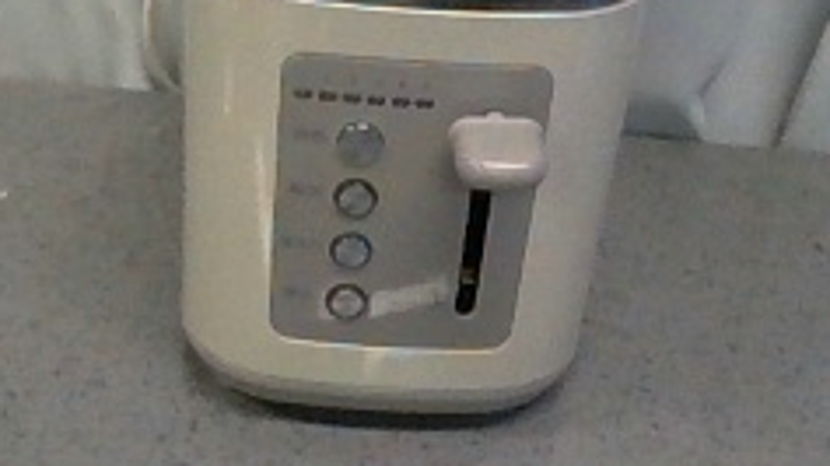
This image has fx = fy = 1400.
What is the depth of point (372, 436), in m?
0.52
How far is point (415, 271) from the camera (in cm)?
46.8
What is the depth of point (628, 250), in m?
0.64
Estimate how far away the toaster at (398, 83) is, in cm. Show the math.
Actual size ≈ 14.1 cm
Opposite edges: (183, 74), (624, 93)
Size in pixels = √((624 - 183)² + (93 - 74)²) = 441 px
Distance from the camera = focal length × actual size / size in pixels = 1400 × 14.1 / 441 = 44.8 cm
